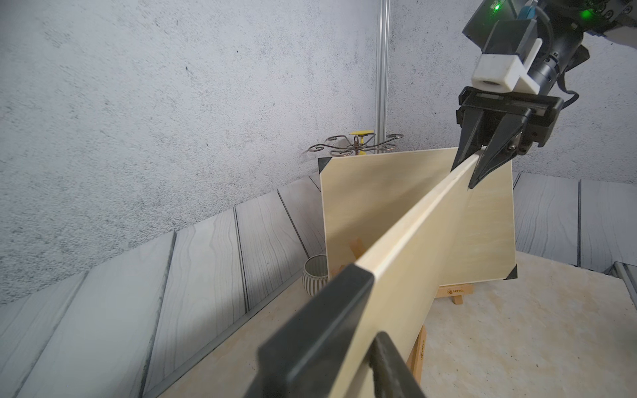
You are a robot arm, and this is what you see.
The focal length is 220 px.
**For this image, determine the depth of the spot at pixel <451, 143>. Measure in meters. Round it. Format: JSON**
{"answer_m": 0.77}

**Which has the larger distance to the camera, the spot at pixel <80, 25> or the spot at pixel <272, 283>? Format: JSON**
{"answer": "spot at pixel <272, 283>"}

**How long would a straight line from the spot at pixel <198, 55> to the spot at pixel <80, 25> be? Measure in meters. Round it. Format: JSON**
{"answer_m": 0.15}

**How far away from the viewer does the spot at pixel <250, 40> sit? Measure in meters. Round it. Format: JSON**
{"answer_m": 0.46}

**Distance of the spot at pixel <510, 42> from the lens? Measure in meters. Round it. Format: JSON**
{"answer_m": 0.18}

